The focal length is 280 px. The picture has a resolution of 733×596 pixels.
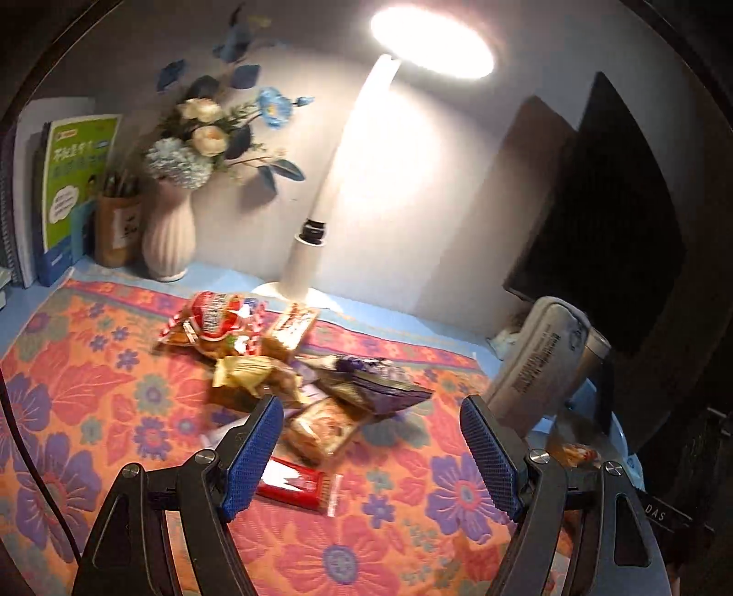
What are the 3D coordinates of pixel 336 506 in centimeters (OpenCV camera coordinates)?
(-2.8, 15.9, 21.0)

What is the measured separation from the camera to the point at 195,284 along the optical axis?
1.285 feet

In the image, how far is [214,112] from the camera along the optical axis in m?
0.249

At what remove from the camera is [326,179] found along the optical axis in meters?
0.350

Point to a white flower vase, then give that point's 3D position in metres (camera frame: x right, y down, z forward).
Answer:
(170, 234), at (-0.289, -0.131, 0.322)

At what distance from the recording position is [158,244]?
0.317 metres

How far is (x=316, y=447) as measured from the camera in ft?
0.741

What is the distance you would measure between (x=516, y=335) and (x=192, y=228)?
67.4cm

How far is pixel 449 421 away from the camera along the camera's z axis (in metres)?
0.352

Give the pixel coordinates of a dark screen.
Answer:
(609, 220)

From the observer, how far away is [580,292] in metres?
0.505

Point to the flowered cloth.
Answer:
(92, 390)

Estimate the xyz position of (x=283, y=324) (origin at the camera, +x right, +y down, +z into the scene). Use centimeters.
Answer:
(-9.2, 0.0, 29.8)

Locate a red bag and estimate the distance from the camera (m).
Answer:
[216,317], 0.271 m

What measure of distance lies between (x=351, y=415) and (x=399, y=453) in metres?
0.075

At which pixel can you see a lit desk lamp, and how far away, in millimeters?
(321, 206), 372 millimeters

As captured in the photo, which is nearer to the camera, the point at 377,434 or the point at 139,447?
the point at 139,447

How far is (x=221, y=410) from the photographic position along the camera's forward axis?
0.791 ft

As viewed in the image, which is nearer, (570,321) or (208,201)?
(570,321)

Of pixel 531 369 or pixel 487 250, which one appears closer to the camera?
pixel 531 369

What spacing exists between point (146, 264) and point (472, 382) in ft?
1.899

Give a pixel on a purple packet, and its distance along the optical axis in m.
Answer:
(367, 381), 0.243 m

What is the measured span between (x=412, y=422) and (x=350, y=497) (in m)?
0.135
